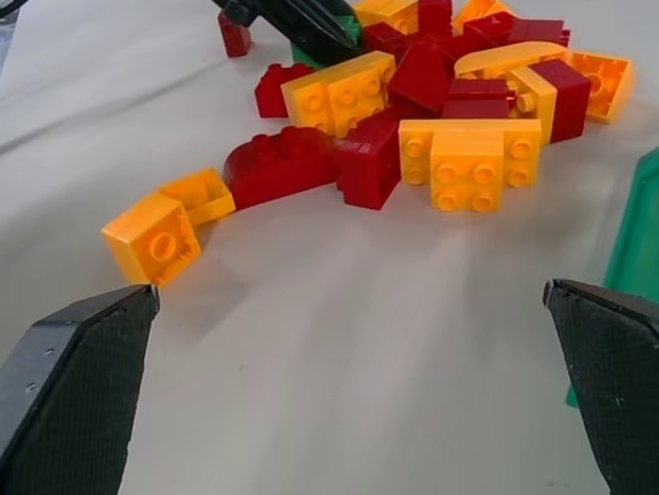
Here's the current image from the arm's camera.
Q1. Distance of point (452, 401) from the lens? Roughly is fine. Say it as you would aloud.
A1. nineteen centimetres

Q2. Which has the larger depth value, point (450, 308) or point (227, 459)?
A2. point (450, 308)

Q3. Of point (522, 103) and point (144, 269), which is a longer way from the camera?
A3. point (522, 103)

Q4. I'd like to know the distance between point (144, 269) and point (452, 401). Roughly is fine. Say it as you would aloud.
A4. thirteen centimetres

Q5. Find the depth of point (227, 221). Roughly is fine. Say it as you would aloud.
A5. twenty-eight centimetres

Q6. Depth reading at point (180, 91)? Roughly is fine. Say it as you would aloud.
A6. forty centimetres

